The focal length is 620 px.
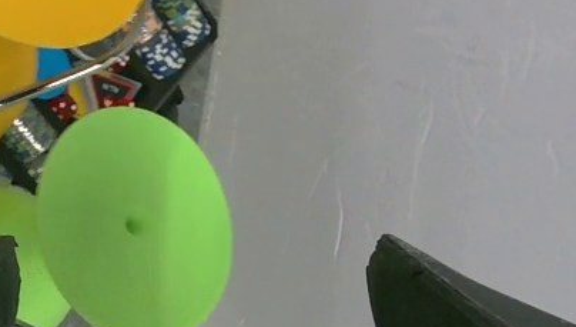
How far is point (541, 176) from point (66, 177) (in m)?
0.398

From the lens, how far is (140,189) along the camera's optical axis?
0.624 feet

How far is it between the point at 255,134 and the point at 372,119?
0.145 metres

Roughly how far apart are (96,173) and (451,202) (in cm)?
38.9

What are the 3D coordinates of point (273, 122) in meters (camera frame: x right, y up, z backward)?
(-0.018, 0.044, -0.671)

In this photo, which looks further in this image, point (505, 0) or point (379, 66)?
point (379, 66)

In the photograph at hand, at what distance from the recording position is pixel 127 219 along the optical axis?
0.185 meters

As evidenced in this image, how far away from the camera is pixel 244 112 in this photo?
27.71 inches

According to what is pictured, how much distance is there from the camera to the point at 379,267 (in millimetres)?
144

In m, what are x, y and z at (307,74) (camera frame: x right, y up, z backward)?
(0.018, 0.093, -0.662)

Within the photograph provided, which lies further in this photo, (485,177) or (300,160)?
(300,160)

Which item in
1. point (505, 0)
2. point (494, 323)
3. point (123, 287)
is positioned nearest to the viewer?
point (494, 323)

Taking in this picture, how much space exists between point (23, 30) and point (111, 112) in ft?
0.127

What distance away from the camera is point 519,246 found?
0.475 m

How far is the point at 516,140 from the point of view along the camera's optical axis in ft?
1.645

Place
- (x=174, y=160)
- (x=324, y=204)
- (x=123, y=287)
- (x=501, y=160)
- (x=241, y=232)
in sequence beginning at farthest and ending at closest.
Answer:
(x=241, y=232) > (x=324, y=204) > (x=501, y=160) > (x=174, y=160) > (x=123, y=287)

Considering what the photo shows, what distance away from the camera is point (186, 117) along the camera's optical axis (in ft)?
2.162

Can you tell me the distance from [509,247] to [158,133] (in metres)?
0.353

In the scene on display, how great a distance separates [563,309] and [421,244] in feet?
0.379

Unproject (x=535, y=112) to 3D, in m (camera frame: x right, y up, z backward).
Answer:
(0.186, 0.039, -0.501)

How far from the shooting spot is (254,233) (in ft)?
2.088

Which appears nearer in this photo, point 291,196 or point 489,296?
point 489,296

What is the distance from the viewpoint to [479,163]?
0.514 m
